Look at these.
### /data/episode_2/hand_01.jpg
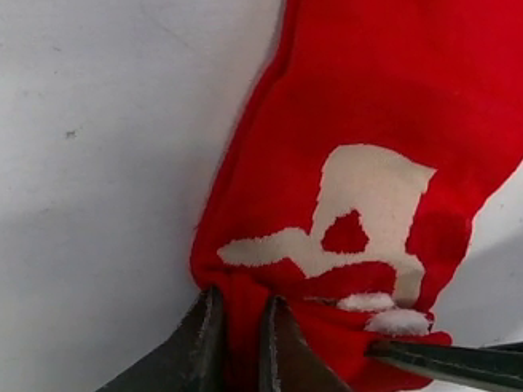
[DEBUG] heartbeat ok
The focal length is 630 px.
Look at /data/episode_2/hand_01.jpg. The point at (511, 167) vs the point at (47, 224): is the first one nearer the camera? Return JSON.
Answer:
{"result": false}
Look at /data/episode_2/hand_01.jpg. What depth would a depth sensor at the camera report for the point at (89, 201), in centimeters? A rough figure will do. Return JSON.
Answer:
{"result_cm": 13}
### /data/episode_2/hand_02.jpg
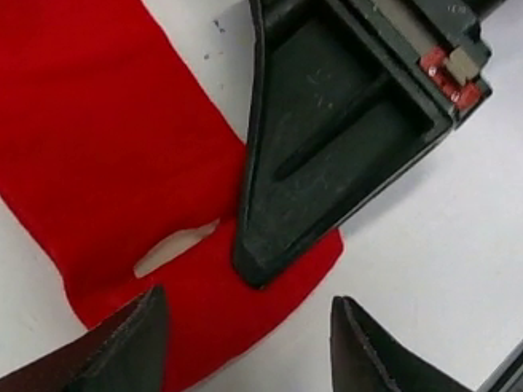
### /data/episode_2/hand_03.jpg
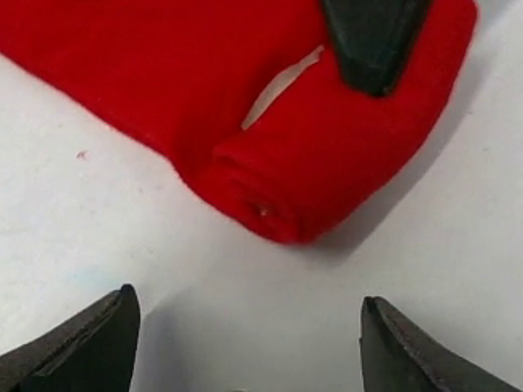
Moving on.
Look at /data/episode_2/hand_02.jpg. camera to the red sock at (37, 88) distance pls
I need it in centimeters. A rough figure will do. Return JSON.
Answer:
{"result_cm": 21}
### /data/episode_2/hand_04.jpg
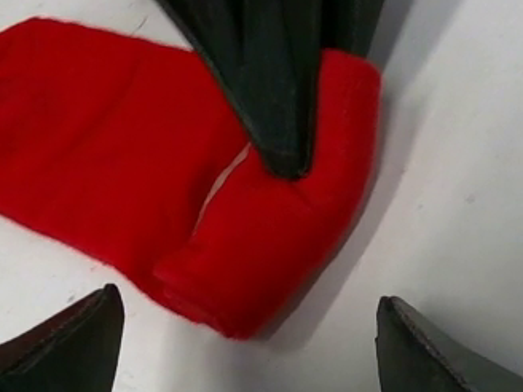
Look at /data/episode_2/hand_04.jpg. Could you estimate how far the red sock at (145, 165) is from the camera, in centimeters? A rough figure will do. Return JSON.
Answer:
{"result_cm": 22}
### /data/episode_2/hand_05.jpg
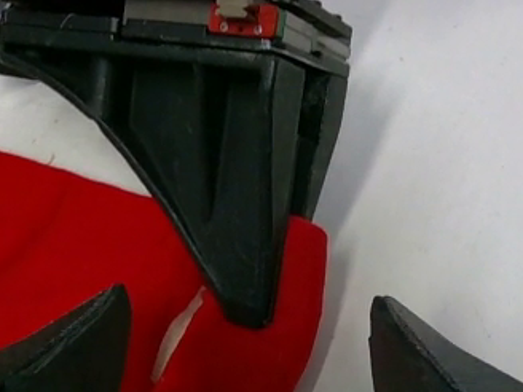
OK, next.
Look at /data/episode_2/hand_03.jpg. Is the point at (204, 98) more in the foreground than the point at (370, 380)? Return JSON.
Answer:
{"result": false}
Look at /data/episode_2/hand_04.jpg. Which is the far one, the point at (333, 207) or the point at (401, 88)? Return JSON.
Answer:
{"result": "point at (401, 88)"}
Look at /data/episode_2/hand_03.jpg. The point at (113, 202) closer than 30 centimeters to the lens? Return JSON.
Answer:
{"result": true}
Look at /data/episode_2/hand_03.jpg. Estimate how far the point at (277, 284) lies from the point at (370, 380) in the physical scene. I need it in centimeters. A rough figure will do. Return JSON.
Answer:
{"result_cm": 4}
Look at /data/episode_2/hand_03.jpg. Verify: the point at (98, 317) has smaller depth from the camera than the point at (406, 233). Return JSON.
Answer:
{"result": true}
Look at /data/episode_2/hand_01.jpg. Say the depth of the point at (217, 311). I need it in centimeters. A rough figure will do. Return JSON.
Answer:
{"result_cm": 13}
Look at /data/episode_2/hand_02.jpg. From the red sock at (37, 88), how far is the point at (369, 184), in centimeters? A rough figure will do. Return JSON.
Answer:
{"result_cm": 11}
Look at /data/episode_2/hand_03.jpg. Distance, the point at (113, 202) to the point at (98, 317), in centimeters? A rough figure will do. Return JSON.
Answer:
{"result_cm": 6}
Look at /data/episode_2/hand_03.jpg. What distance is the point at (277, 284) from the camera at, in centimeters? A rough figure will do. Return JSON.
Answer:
{"result_cm": 16}
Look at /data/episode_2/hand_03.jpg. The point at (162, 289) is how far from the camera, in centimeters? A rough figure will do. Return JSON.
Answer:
{"result_cm": 17}
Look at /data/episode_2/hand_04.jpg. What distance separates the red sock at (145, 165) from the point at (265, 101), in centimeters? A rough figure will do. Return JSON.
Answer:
{"result_cm": 6}
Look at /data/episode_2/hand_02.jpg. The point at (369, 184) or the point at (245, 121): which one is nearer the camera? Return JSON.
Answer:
{"result": "point at (369, 184)"}
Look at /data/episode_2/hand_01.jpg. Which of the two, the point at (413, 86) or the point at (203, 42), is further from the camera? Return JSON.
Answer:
{"result": "point at (413, 86)"}
